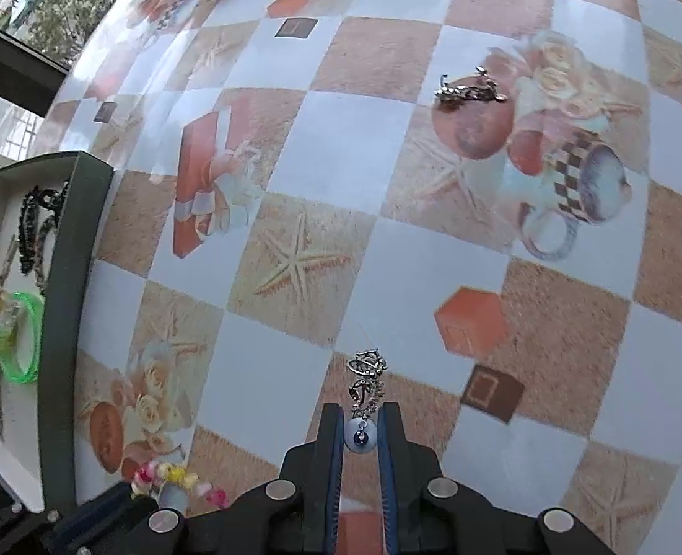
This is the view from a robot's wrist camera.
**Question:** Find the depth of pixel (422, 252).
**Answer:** I'd estimate 6.7 inches.

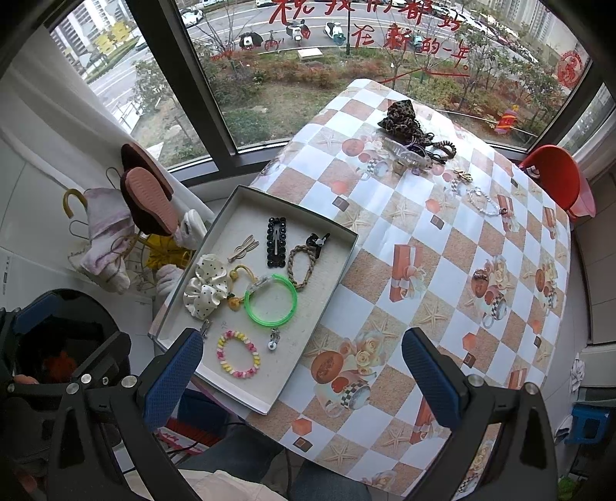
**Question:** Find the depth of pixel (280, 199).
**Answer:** I'd estimate 13.9 inches.

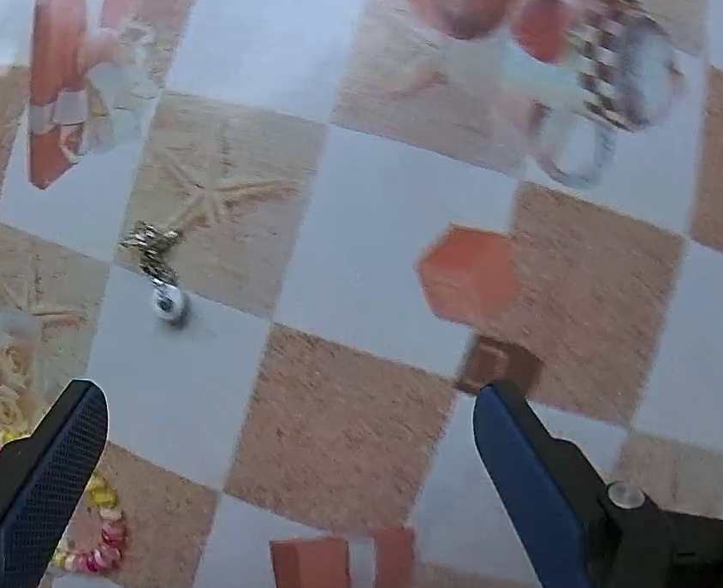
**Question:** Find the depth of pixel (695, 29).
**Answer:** I'd estimate 5.9 inches.

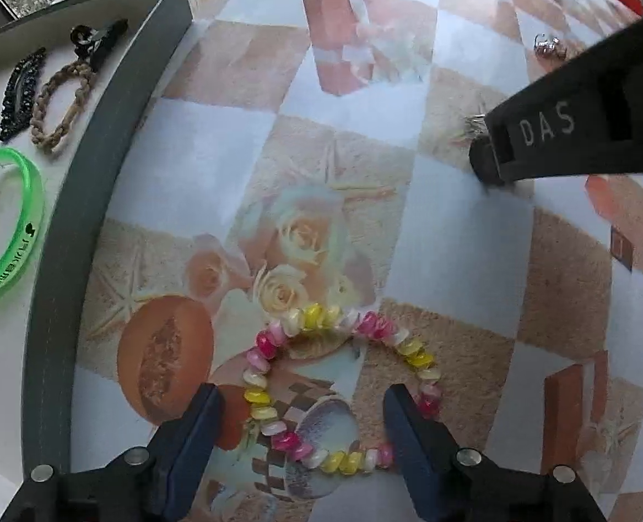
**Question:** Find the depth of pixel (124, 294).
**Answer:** I'd estimate 4.8 inches.

